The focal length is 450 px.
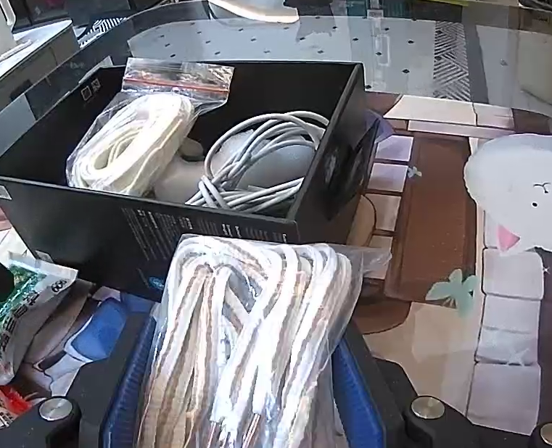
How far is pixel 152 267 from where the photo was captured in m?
0.20

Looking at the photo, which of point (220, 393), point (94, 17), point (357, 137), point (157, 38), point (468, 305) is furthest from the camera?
point (94, 17)

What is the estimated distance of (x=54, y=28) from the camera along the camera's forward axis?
1113mm

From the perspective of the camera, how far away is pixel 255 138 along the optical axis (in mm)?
235

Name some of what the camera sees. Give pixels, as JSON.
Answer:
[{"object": "glass table", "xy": [545, 61]}]

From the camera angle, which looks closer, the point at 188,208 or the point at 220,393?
the point at 220,393

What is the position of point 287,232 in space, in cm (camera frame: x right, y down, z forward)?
(0.4, 0.3, 15.3)

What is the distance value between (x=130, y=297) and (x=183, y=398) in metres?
0.15

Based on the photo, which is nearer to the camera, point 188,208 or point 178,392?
point 178,392

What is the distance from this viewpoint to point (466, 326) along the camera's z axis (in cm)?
19.4

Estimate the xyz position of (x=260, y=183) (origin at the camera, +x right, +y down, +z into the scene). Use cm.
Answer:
(-0.8, -2.2, 23.7)

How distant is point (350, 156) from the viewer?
0.702ft

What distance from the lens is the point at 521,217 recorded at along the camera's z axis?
236 millimetres

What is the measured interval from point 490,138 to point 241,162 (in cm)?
18.6

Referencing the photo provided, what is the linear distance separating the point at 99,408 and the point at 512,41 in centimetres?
53.9

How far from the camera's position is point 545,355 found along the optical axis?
174 millimetres

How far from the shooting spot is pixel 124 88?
274 mm

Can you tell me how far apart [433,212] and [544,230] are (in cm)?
6.9
